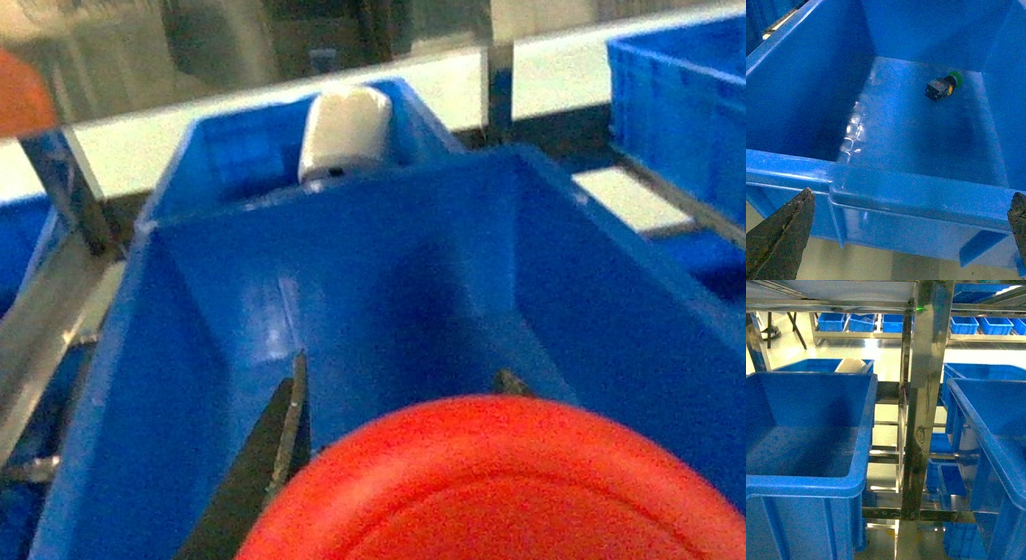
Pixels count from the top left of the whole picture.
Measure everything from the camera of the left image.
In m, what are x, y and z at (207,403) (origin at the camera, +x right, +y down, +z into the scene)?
(-0.144, 0.108, 0.544)

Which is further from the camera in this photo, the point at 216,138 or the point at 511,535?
the point at 216,138

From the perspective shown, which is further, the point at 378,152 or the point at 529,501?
the point at 378,152

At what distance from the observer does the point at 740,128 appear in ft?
2.222

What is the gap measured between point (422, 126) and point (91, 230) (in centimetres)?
55.6

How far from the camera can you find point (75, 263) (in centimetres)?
90.2

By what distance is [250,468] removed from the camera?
80mm

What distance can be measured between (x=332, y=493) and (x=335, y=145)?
2.539 ft

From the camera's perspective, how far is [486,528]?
6.5cm

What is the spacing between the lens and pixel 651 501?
65 mm

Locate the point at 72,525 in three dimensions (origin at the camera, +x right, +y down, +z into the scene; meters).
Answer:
(-0.135, 0.110, 0.277)

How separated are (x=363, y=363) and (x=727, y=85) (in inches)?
19.33

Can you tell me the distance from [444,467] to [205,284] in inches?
20.88

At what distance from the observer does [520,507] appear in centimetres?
6.5

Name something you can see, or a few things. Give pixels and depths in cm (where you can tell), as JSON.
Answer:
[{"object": "large bin", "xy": [345, 281]}, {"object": "red mushroom-capped button", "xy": [516, 520], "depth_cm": 6.4}]

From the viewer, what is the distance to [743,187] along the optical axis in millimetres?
694

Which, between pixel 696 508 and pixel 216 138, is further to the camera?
pixel 216 138

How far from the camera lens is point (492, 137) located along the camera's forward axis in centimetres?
96.3
